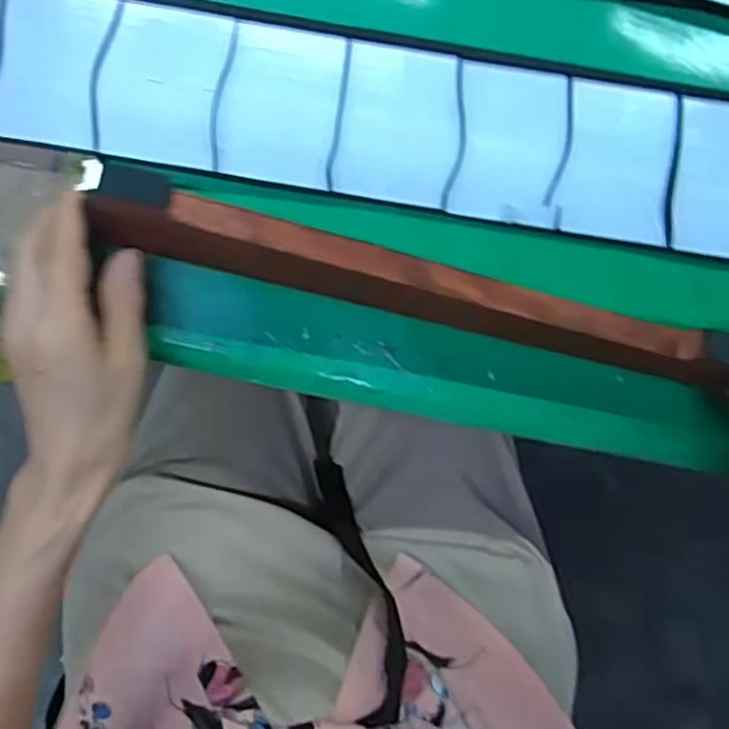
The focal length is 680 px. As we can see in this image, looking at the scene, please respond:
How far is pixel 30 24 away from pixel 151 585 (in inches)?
14.02

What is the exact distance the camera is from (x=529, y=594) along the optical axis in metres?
0.52

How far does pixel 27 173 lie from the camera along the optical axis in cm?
33.5

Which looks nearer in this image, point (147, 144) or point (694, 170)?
point (147, 144)

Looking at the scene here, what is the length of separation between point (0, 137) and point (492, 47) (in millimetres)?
283

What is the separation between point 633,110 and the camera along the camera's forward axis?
398 mm

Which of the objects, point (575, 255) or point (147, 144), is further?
point (575, 255)

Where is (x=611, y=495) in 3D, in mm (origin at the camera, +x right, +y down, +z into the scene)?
(340, 168, 1118)

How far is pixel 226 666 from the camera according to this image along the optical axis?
16.06 inches

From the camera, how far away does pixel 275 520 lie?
1.622ft

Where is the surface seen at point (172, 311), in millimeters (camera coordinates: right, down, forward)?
(-106, -31, 355)

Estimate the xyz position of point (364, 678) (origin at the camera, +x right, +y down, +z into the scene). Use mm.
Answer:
(-6, 162, 412)

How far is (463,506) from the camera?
1.709ft

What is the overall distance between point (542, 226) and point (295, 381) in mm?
163

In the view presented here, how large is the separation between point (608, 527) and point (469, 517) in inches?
27.11

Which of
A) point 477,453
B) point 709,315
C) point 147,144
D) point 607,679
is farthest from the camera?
point 607,679

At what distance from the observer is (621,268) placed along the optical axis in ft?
1.34

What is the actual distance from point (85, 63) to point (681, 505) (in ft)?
3.18

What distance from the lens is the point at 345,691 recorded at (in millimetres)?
406

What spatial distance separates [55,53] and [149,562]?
33.2 cm

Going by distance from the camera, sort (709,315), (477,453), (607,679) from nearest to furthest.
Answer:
(709,315)
(477,453)
(607,679)

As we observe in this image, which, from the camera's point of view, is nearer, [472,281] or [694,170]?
[472,281]

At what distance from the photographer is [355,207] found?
37.0 cm
